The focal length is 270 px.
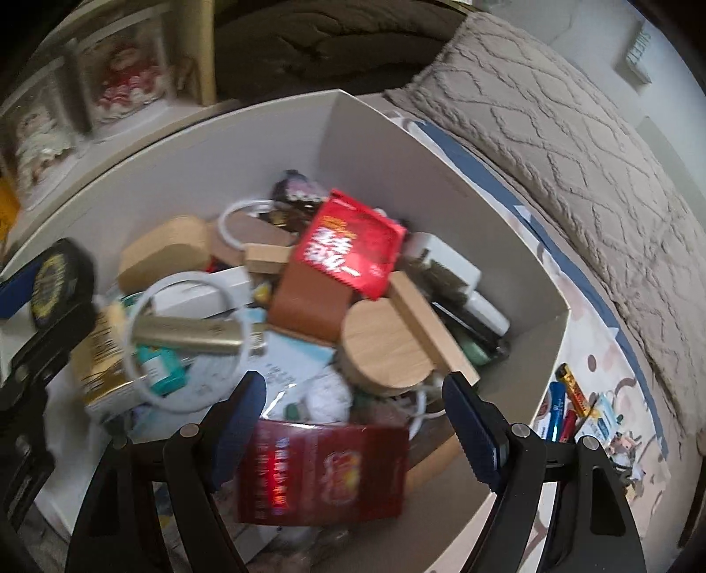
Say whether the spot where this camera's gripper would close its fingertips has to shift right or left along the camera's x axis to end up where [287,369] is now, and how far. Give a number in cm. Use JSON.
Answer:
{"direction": "left", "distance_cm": 4.0}

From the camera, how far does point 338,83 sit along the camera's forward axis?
1.181ft

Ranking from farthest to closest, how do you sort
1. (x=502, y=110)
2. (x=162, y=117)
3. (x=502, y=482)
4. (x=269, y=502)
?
1. (x=502, y=110)
2. (x=162, y=117)
3. (x=269, y=502)
4. (x=502, y=482)

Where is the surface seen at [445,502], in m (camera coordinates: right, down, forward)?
(0.045, 0.100, 0.105)

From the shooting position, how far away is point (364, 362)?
0.156 metres

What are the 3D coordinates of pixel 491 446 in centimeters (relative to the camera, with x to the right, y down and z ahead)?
(3.9, 4.1, 6.4)

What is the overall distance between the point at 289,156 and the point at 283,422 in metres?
0.217

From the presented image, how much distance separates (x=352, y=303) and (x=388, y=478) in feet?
0.361

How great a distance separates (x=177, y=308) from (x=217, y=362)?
0.134ft

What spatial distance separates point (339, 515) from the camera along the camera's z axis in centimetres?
10.4

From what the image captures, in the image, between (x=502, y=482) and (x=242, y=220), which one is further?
(x=242, y=220)

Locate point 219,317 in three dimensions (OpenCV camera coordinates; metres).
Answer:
(-0.086, 0.009, 0.158)

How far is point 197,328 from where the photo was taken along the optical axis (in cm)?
13.1

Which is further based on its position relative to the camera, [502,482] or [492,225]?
[492,225]

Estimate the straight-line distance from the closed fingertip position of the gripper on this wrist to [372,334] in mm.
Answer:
45

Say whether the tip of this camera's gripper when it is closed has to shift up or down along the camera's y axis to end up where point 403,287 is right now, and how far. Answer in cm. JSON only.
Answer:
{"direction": "up", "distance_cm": 4.8}

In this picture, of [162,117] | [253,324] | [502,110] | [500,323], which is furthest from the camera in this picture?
[502,110]

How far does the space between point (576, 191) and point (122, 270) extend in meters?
0.648

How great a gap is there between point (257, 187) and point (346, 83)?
333 mm

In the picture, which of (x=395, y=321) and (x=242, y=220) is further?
(x=242, y=220)

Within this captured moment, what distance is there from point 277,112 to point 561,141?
51.0 cm

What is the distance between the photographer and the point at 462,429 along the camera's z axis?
84 millimetres

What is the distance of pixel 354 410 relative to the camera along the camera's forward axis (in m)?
0.167

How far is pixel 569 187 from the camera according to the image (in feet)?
1.182

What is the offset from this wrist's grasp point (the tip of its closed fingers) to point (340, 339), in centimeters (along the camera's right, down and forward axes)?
(-1.0, -1.5, 3.4)

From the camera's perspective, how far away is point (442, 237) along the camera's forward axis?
0.210m

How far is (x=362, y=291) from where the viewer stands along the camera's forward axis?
179 millimetres
